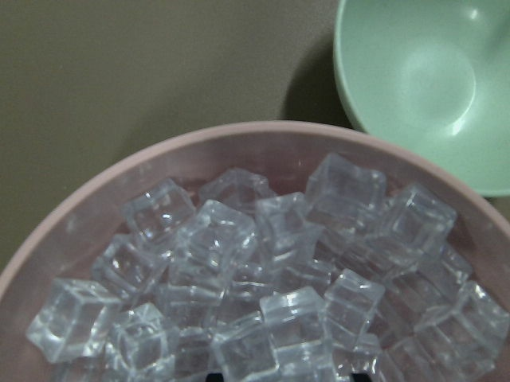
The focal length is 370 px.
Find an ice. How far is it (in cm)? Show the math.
Pixel: (69, 328)
Opposite edges: (52, 362), (95, 281)
Span in pixels = sqrt((95 - 52)**2 + (362 - 281)**2) = 92 px
Actual span ~ 3.5 cm
Distance = focal length * actual span / span in pixels = 370 * 3.5 / 92 = 14.1 cm
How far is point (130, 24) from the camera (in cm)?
21.8
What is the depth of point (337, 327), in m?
0.160
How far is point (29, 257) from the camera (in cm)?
13.7
